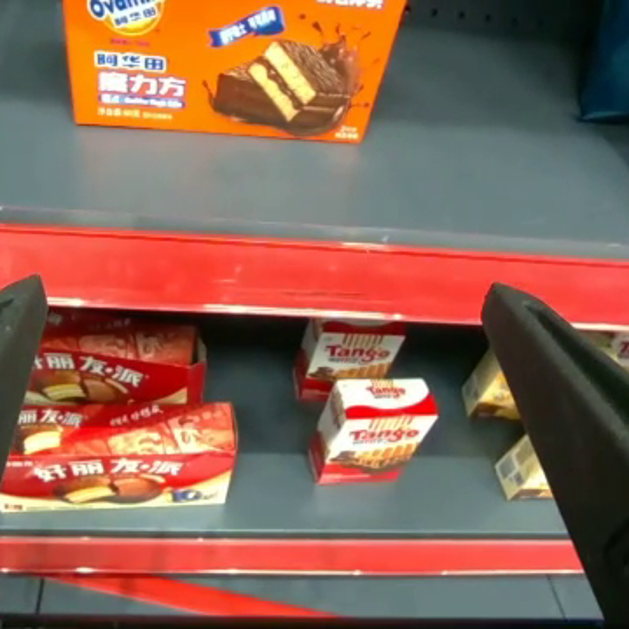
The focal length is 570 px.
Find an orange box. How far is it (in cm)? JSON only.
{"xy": [262, 69], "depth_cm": 32.4}
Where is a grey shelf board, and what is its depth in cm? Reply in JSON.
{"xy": [477, 173], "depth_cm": 35.1}
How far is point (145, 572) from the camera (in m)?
0.631
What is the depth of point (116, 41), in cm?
30.9
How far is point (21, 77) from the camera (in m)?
0.379
